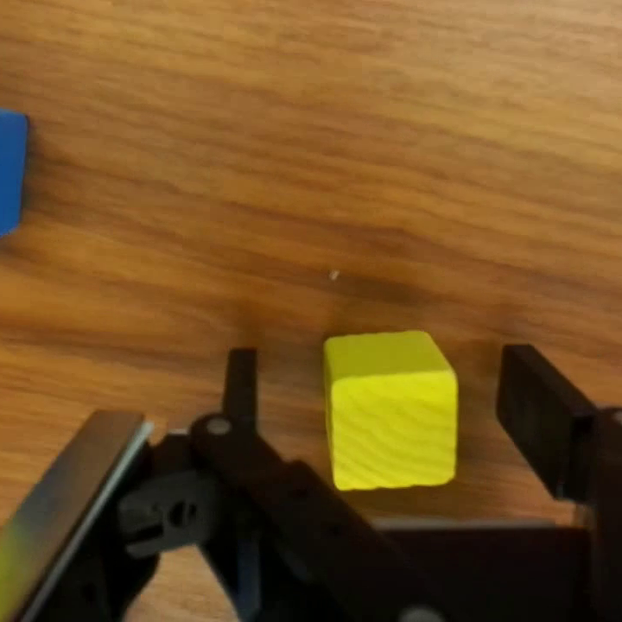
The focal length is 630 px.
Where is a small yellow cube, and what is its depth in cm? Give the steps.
Position in the image: (393, 423)
Opposite edges: (388, 332), (396, 488)
Apparent span = sqrt((396 - 388)^2 + (488 - 332)^2) = 156 px
Actual span ≈ 3.8 cm
Distance = focal length * actual span / apparent span = 630 * 3.8 / 156 = 15.3 cm
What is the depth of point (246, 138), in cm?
15.6
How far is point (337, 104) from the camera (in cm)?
15.3
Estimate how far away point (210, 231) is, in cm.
16.2
